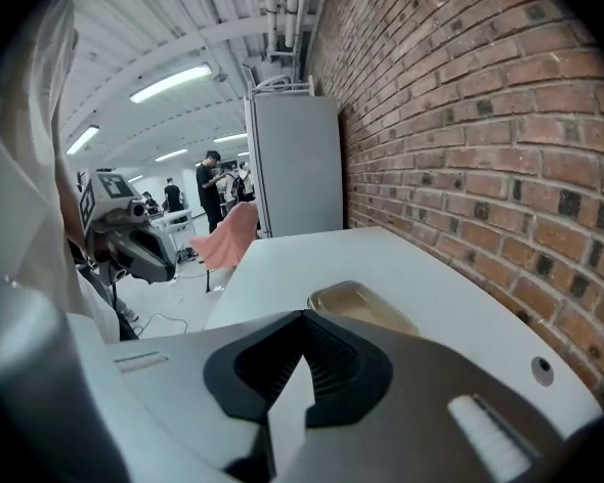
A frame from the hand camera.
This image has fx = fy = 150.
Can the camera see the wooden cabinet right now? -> no
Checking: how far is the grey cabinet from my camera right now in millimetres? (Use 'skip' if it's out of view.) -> 873 mm
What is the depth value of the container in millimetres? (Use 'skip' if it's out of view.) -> 256 mm
